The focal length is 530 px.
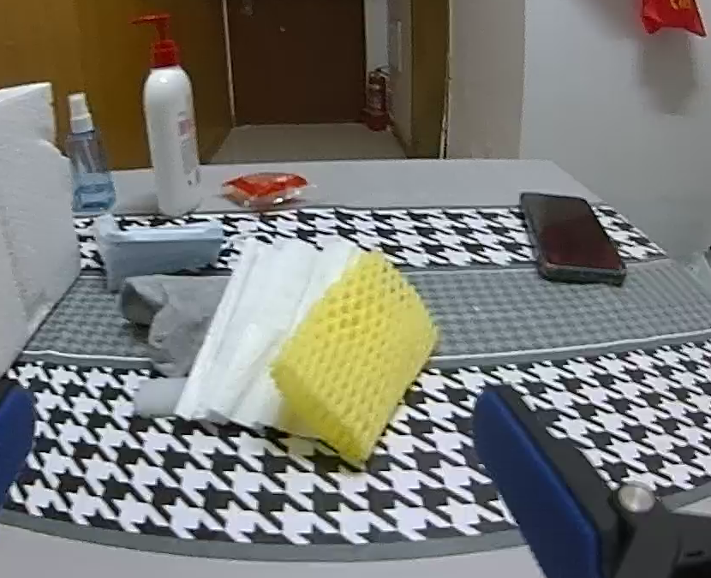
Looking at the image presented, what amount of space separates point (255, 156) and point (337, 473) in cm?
318.3

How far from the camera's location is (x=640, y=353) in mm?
318

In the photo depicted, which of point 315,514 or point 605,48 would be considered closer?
point 315,514

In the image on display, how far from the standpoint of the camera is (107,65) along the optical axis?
4.855 ft

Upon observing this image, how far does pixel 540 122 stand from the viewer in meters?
1.386

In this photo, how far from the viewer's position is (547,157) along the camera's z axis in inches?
56.65

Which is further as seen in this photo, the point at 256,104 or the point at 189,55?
the point at 256,104

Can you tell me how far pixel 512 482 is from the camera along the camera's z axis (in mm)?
98

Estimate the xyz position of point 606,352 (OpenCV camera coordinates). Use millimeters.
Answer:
(169, 45, 320)

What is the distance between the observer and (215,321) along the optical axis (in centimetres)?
28.7

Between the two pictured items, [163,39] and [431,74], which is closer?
[163,39]

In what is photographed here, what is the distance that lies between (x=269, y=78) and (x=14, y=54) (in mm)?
2694

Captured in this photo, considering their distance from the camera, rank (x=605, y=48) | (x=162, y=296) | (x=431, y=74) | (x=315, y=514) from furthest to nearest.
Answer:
(x=431, y=74)
(x=605, y=48)
(x=162, y=296)
(x=315, y=514)

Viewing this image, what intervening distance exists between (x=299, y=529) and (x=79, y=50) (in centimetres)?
154.7

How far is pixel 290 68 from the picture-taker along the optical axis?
373.2 cm

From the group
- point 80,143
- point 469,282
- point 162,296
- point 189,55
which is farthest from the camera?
point 189,55

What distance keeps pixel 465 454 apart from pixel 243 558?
11.8cm

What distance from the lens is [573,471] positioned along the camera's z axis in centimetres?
8.4

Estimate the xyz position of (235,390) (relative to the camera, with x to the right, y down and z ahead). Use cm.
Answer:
(-6.0, 5.3, 26.2)

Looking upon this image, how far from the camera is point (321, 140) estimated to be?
11.540 feet

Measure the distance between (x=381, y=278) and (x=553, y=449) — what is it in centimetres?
20.8

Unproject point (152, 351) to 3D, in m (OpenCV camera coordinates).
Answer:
(-0.118, 0.039, 0.292)

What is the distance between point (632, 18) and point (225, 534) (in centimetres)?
161.1
